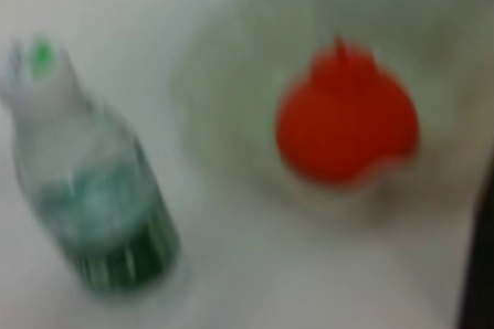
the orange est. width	8 cm
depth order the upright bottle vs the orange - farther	the orange
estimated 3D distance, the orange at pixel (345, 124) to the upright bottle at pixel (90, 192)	16 cm
